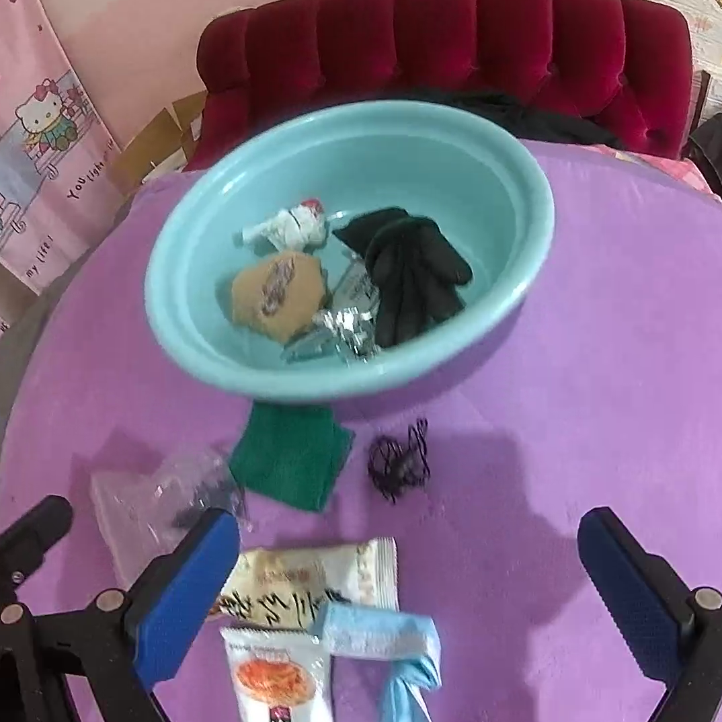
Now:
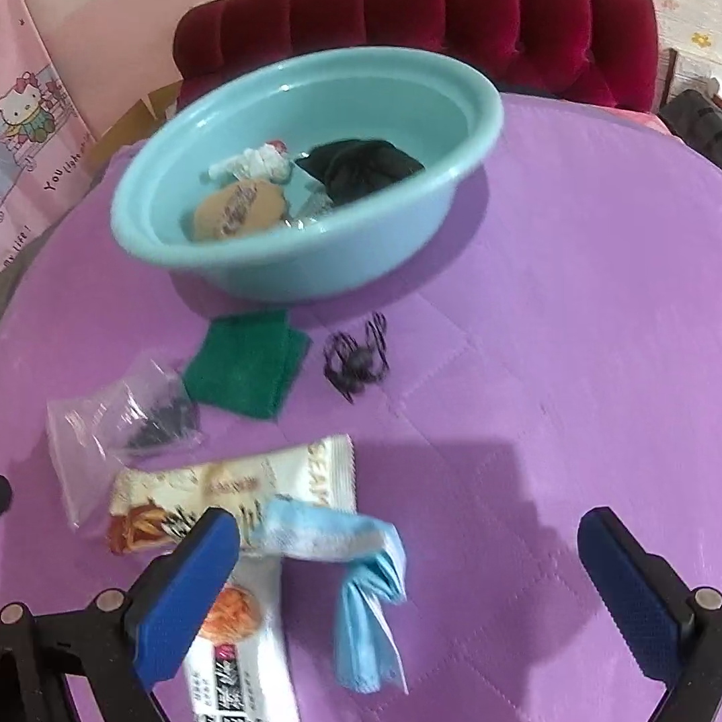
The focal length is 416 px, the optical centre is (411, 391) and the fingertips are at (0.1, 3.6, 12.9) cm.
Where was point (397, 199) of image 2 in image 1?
[449, 341]
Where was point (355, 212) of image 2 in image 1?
[406, 354]
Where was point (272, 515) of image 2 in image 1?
[329, 617]
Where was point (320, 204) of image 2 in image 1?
[358, 275]
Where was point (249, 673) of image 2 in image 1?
out of view
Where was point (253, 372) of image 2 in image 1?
[299, 466]
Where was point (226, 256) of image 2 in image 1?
[271, 391]
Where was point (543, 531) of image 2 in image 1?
[560, 626]
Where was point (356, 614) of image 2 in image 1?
[400, 697]
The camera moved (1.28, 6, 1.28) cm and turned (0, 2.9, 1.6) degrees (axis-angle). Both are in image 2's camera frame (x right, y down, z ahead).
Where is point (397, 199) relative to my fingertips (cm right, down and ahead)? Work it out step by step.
In image 1: (449, 341)
Lens distortion: too large to triangulate
Estimated depth ≈ 16.5 cm
Right of the camera ≈ -0.6 cm
Down from the camera ≈ -8.3 cm
From the fingertips = (right, down, depth) - fingertips = (-0.6, -8.3, 16.5) - (0.1, 3.6, 12.9) = (-0.7, -11.9, 3.6) cm
Between the fingers? no
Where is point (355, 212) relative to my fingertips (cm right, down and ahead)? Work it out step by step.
In image 1: (406, 354)
Lens distortion: too large to triangulate
Estimated depth ≈ 16.2 cm
Right of the camera ≈ -2.3 cm
Down from the camera ≈ -7.5 cm
From the fingertips = (right, down, depth) - fingertips = (-2.3, -7.5, 16.2) - (0.1, 3.6, 12.9) = (-2.4, -11.1, 3.3) cm
Between the fingers? no
